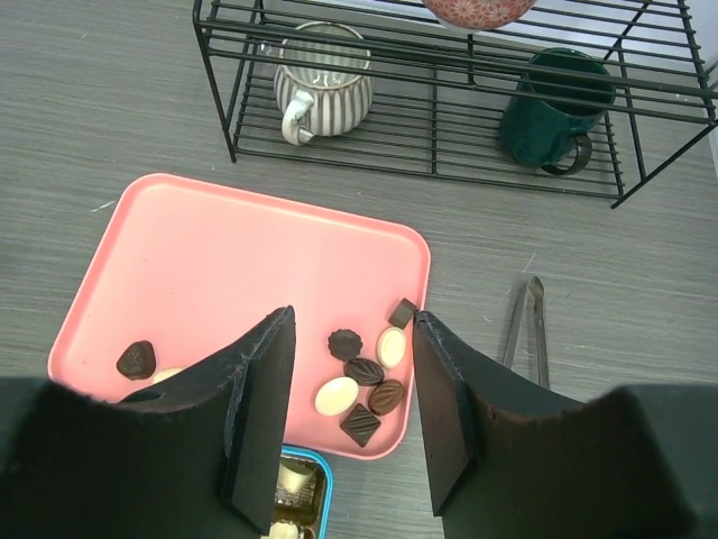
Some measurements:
Work out how far the surface at (696, 203) is from the camera's viewpoint. I need it in m. Answer in JSON. -> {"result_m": 0.504}
Work out how far the surface at (477, 128) is from the camera's viewpoint. I need it in m. Answer in JSON. -> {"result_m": 0.507}
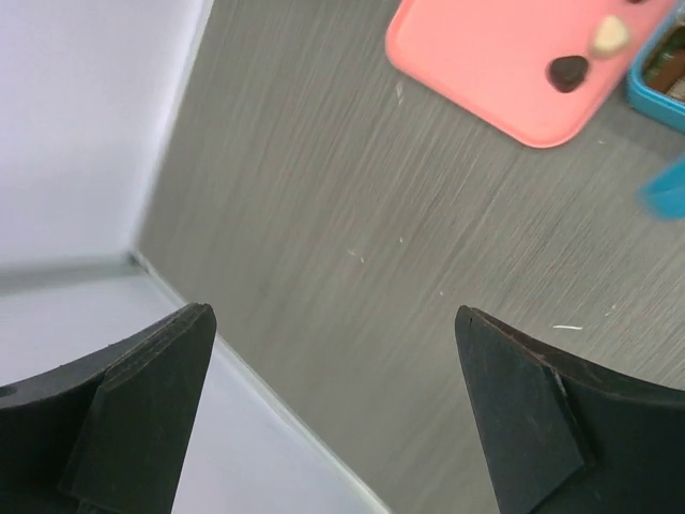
Work out how far the surface at (350, 230) is from the camera's viewpoint. I need it in m. Answer in JSON. -> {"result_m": 0.504}
Work out how far the surface at (241, 316) is from the camera's viewpoint. I need it in m. Answer in JSON. -> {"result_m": 0.618}
